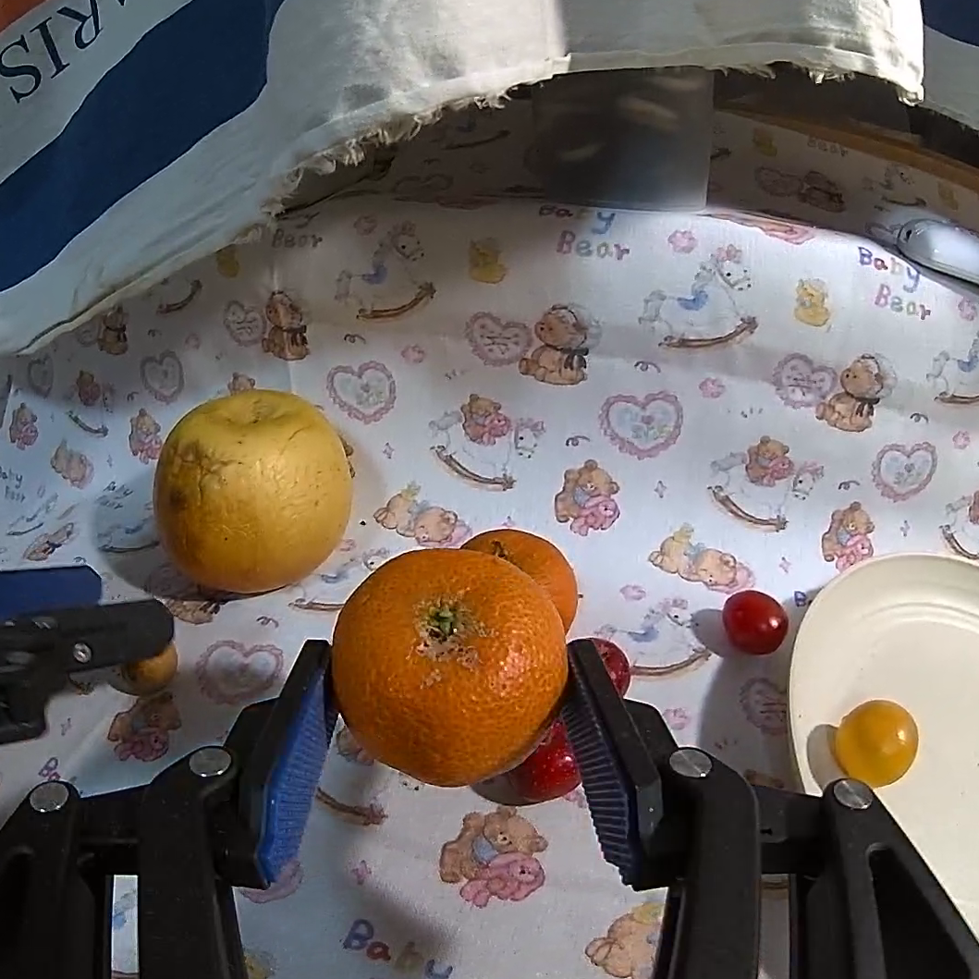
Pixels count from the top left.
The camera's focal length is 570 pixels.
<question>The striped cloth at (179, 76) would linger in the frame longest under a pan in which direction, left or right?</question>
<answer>left</answer>
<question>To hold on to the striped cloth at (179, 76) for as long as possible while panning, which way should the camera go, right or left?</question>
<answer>left</answer>
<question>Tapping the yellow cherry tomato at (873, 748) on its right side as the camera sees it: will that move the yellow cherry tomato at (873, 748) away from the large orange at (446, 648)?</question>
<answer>no</answer>
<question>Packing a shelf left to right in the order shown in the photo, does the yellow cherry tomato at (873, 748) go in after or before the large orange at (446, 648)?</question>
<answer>after</answer>
